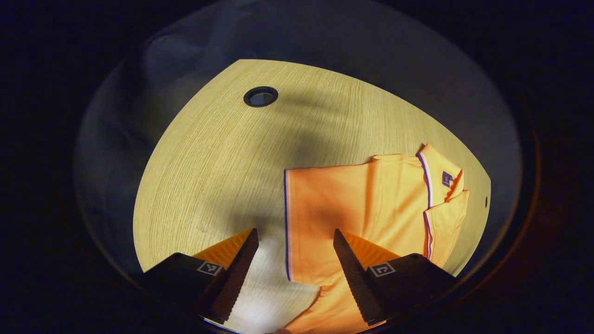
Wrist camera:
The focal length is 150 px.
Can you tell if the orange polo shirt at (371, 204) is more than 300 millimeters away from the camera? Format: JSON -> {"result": false}
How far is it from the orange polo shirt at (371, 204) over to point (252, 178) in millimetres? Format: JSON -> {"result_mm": 142}
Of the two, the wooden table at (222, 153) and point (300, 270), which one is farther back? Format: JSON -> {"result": "wooden table at (222, 153)"}
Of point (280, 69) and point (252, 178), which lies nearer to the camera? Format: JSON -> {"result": "point (252, 178)"}
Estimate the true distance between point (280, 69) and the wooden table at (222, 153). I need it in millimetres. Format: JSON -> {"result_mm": 206}
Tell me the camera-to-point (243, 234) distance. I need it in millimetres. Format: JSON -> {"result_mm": 125}
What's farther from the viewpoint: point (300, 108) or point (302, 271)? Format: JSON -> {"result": "point (300, 108)"}
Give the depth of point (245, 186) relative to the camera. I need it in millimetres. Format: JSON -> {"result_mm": 156}
